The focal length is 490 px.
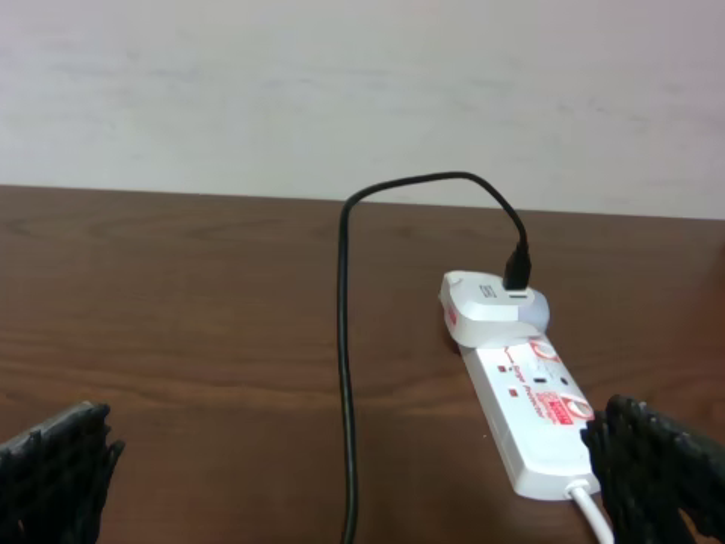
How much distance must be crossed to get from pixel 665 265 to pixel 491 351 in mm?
301

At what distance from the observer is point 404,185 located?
61.0 centimetres

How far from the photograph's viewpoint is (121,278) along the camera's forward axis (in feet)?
1.428

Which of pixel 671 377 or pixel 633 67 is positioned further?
pixel 633 67

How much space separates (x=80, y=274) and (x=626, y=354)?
47.5 cm

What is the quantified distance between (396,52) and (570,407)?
415mm

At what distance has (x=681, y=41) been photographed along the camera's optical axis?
1.876 ft

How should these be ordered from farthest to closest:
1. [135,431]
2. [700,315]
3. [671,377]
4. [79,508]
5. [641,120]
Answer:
[641,120] → [700,315] → [671,377] → [135,431] → [79,508]

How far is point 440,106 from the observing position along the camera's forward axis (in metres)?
0.585

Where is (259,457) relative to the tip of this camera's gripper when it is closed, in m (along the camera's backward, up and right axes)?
(-0.191, -0.075, -0.056)

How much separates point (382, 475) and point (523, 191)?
476 mm

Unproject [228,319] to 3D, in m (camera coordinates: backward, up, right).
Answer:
(-0.396, -0.039, -0.110)

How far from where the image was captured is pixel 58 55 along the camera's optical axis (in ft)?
1.671

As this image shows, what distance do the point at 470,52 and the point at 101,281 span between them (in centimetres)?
45.8

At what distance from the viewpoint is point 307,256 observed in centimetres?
49.4

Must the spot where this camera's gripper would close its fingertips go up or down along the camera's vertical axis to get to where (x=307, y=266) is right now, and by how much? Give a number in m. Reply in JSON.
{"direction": "up", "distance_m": 0.040}

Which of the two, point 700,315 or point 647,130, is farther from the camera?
point 647,130

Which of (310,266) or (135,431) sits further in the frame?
(310,266)

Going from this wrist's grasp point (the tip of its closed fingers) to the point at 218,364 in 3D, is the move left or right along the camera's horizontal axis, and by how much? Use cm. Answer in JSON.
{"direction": "left", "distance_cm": 10.0}

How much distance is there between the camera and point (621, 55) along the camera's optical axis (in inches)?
22.61

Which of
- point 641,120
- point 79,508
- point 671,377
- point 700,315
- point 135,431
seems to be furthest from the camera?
point 641,120

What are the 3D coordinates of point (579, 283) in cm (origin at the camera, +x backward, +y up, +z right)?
(-48.9, -1.1, 21.2)

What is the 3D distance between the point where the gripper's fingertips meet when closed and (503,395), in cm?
24.3

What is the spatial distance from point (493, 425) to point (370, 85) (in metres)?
0.404

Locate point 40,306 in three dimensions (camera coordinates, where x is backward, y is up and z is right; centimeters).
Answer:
(-39.3, -2.8, -26.9)

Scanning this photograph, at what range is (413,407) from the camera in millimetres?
330

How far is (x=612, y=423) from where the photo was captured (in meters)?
0.091
